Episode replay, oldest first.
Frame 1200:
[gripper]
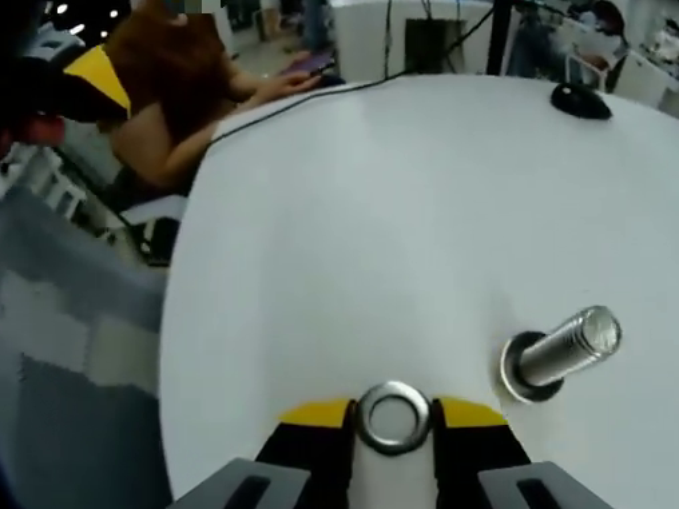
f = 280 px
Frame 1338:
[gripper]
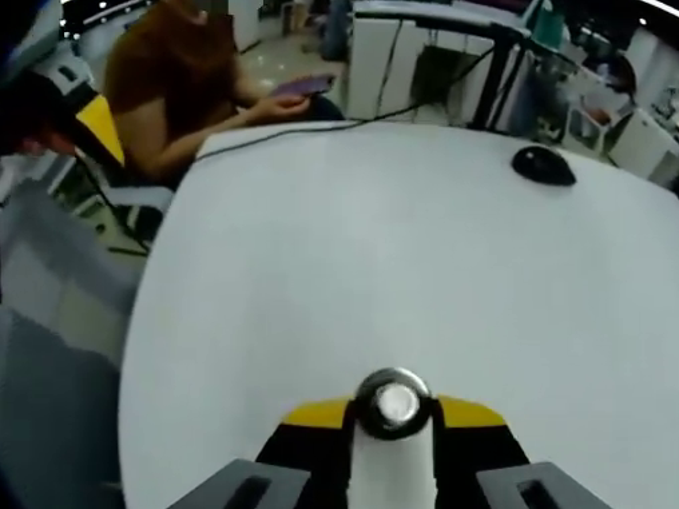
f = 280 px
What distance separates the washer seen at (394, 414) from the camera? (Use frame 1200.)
114 millimeters

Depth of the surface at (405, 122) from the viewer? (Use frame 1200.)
245 millimeters

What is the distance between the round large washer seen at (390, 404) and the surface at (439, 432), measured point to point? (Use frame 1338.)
36 millimeters

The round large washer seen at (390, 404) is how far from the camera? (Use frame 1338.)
112 millimeters

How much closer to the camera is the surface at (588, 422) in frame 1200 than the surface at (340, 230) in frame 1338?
168 millimeters

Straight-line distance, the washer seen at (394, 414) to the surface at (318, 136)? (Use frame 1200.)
236 millimeters

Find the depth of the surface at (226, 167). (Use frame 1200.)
257 millimeters

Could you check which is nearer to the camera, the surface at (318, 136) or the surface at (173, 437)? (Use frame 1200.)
The surface at (173, 437)

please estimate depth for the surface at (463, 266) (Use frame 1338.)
224 millimeters

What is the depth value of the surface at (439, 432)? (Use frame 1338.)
78 millimeters

